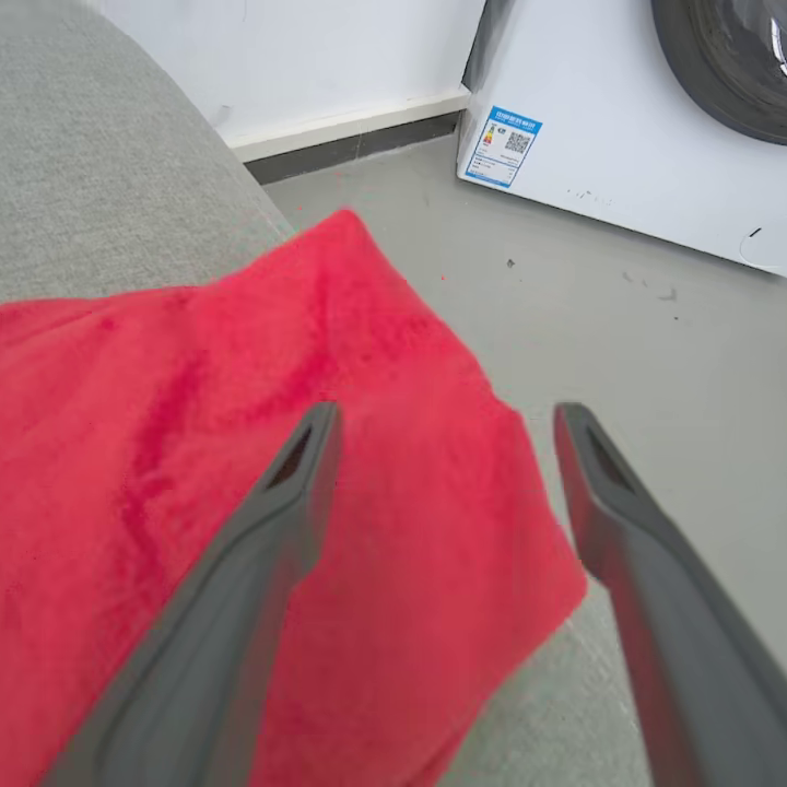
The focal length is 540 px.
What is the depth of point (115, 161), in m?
0.195
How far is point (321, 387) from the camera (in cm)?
15.0
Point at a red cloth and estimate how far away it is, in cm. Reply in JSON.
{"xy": [7, 455], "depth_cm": 11.7}
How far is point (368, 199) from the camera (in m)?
0.715
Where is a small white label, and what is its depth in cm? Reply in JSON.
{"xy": [507, 134], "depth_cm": 70.4}
